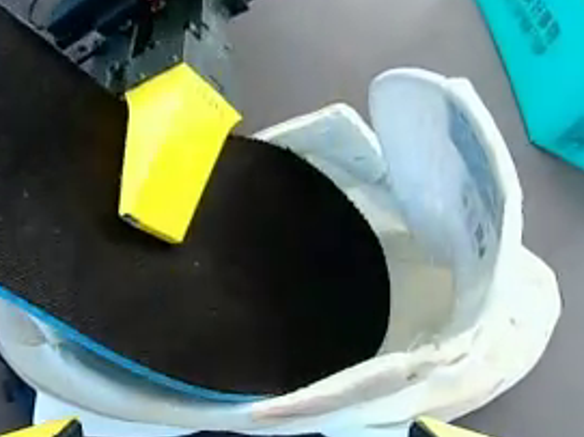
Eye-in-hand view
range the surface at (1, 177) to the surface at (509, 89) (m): 0.48
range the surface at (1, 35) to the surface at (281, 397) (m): 0.12
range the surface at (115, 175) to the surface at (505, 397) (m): 0.26
